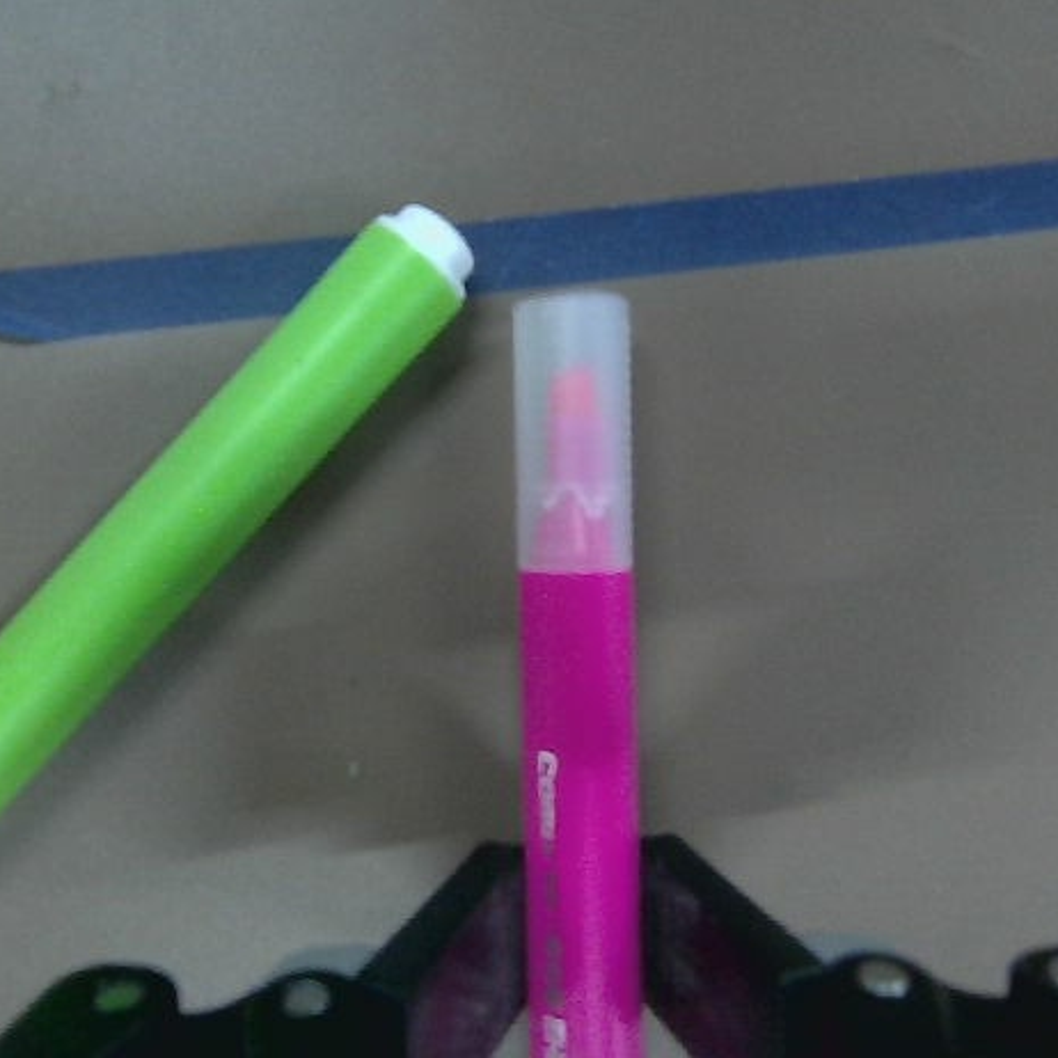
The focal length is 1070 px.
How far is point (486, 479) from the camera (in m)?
0.150
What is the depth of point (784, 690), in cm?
15.4
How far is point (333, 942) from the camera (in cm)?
15.0
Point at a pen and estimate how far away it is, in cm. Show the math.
Pixel: (571, 337)
Opposite edges: (523, 676), (633, 673)
Size in the image = √((633 - 523)² + (676 - 673)²) = 110 px
True size ≈ 1.3 cm
Depth = focal length × true size / size in the image = 1070 × 1.3 / 110 = 12.6 cm
